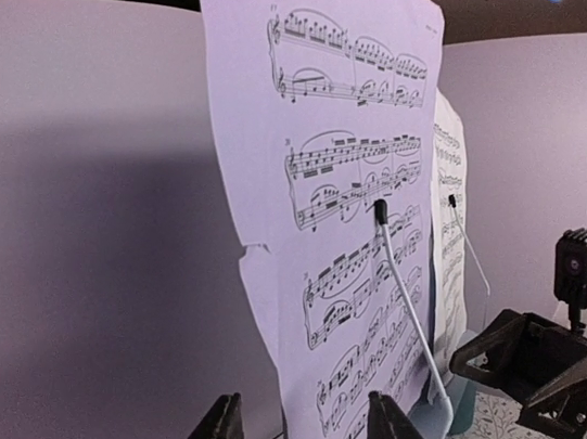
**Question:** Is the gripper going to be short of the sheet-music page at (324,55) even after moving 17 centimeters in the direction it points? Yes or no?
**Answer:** no

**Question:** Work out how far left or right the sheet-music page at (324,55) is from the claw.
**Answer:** right by 0.8 centimeters

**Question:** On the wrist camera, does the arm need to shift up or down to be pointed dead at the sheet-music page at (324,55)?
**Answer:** up

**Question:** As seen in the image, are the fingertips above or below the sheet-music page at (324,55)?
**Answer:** below

